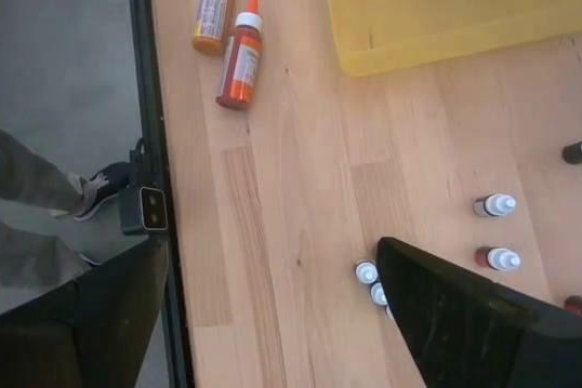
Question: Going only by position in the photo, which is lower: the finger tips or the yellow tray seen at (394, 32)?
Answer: In the photo, the finger tips appear lower than the yellow tray seen at (394, 32).

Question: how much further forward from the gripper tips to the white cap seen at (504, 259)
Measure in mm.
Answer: Roughly 138 mm ahead of the tips.

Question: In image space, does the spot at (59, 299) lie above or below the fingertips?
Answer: The spot at (59, 299) appears below the fingertips in the photo.

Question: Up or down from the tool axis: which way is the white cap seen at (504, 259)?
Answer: Shift down.

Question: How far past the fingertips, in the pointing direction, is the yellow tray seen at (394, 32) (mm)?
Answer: Approximately 283 mm.

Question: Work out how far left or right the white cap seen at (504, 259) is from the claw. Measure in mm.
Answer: About 190 mm right.

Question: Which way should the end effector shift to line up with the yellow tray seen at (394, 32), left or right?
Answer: It's right for the yellow tray seen at (394, 32).

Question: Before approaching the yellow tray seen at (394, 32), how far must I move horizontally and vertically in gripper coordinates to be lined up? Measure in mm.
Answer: You'd move 136 mm right and 82 mm up.

